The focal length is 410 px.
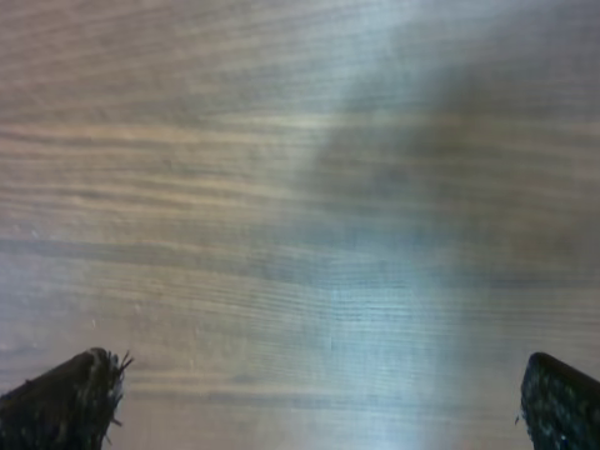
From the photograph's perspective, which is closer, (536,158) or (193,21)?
(536,158)

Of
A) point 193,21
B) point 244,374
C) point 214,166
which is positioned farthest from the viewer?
point 244,374

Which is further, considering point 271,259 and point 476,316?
point 271,259

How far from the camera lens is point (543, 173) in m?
0.161

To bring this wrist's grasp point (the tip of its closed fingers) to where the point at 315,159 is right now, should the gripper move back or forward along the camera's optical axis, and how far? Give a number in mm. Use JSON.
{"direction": "forward", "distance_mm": 95}

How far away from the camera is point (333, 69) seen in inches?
6.74

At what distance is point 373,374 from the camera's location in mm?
231

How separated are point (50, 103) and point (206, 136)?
0.091 m

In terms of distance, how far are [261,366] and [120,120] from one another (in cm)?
16.3

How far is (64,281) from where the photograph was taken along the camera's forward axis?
276mm

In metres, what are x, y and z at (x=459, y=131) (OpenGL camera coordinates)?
(0.067, 0.039, -0.165)

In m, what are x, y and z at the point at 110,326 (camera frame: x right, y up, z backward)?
(-0.126, -0.068, -0.281)

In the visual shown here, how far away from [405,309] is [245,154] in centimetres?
11.3

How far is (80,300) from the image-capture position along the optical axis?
279 mm

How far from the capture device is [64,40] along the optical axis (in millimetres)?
205

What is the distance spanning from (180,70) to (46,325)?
220mm

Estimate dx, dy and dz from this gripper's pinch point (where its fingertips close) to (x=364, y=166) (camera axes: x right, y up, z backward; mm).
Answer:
(23, 61, -89)

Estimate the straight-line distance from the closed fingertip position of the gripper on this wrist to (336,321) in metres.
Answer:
0.131

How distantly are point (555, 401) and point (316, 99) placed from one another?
0.467ft

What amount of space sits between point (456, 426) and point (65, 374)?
21.9 cm

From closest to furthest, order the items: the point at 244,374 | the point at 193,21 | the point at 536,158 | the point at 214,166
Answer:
the point at 536,158
the point at 193,21
the point at 214,166
the point at 244,374

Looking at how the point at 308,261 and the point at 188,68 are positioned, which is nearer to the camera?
the point at 188,68

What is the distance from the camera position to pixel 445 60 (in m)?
0.156

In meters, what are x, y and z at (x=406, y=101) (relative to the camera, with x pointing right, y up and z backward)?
(0.045, 0.052, -0.167)

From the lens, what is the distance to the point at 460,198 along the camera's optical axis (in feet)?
0.577

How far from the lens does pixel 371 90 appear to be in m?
0.170

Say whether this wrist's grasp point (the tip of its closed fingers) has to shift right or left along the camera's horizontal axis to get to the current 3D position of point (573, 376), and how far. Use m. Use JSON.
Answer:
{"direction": "right", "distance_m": 0.047}
